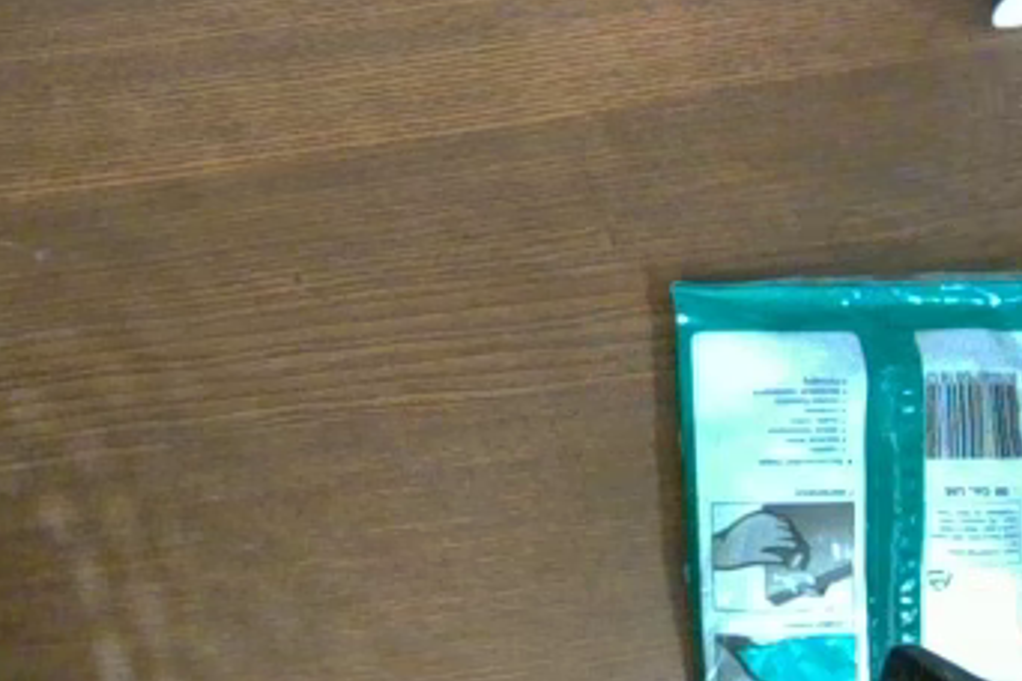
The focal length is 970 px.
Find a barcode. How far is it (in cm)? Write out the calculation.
Location: (969, 395)
Opposite edges: (927, 416), (1020, 416)
Size in the image = 1020 − 927 = 93 px
Real size ≈ 3.4 cm
Depth = focal length × real size / size in the image = 970 × 3.4 / 93 = 35.5 cm
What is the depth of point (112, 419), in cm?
38.6
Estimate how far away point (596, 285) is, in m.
0.375
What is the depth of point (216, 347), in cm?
38.4
